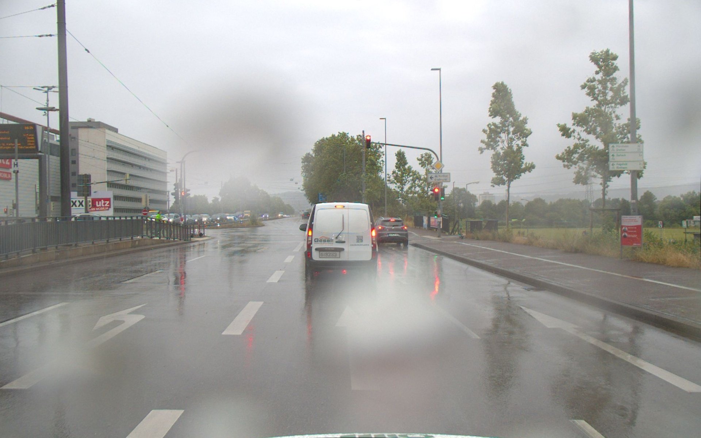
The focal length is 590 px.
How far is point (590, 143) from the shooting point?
72.9ft

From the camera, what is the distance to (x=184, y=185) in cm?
3885

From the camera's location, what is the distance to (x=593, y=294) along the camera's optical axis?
1080 cm

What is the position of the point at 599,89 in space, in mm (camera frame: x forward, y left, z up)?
(22215, -9160, 4503)

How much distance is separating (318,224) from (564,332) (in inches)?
274

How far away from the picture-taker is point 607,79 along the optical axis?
2253 cm

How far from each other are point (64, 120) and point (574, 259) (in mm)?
17005

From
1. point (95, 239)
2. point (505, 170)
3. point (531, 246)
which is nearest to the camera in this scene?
point (95, 239)

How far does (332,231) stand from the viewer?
1364 centimetres

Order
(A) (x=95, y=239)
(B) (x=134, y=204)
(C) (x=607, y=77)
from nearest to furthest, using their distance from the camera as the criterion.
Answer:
(A) (x=95, y=239)
(C) (x=607, y=77)
(B) (x=134, y=204)

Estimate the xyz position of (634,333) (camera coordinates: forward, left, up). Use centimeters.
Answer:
(772, -364, -147)

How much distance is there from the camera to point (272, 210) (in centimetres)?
1365

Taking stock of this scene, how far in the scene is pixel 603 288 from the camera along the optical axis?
11453 mm

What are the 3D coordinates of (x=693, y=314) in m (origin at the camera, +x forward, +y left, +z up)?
(8.46, -4.85, -1.35)

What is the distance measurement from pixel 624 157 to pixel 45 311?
15499 millimetres

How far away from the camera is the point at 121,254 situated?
857 inches

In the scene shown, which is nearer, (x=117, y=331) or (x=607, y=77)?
(x=117, y=331)

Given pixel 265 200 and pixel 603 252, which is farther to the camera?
pixel 603 252

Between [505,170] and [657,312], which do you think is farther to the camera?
[505,170]

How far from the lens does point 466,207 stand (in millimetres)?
39509

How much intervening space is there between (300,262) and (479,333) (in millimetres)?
6642

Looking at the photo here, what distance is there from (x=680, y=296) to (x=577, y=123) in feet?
42.7

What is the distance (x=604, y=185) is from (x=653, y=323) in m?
14.3
